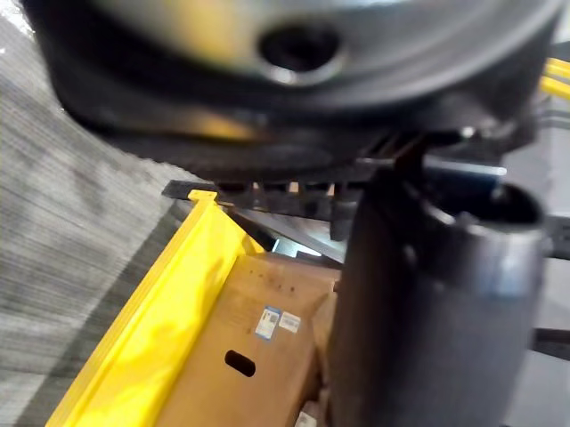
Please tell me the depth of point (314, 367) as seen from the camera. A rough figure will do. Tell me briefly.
Roughly 51 centimetres from the viewpoint.
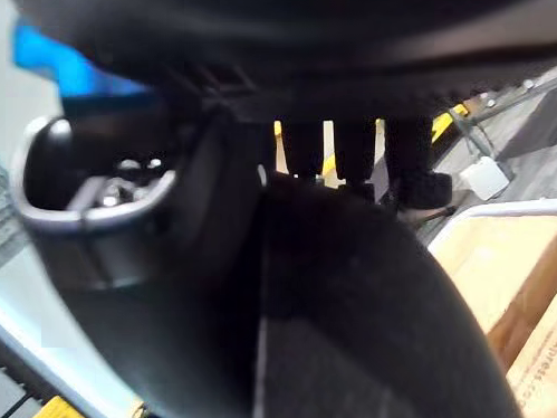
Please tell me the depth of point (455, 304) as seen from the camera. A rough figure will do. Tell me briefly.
Roughly 6 centimetres from the viewpoint.
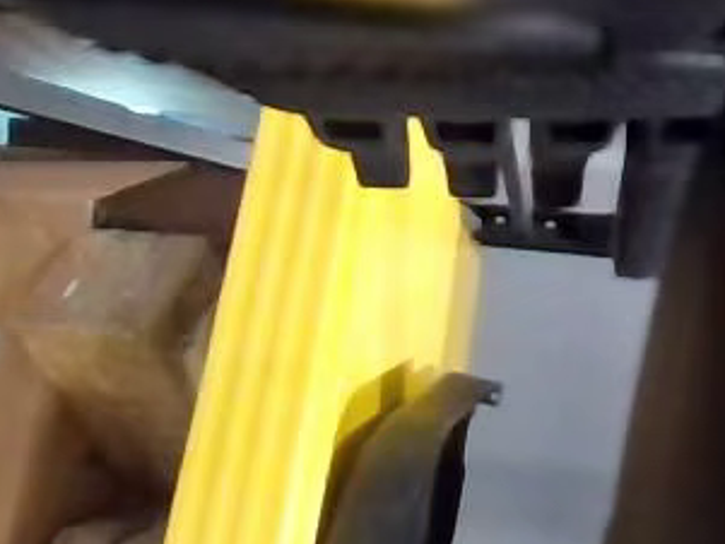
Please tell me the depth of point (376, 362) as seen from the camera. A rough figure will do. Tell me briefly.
Roughly 36 centimetres from the viewpoint.
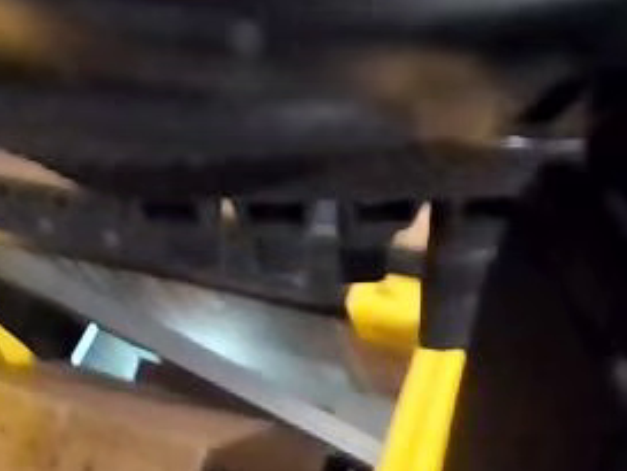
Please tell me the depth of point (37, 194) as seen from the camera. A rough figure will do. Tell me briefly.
Roughly 46 centimetres from the viewpoint.
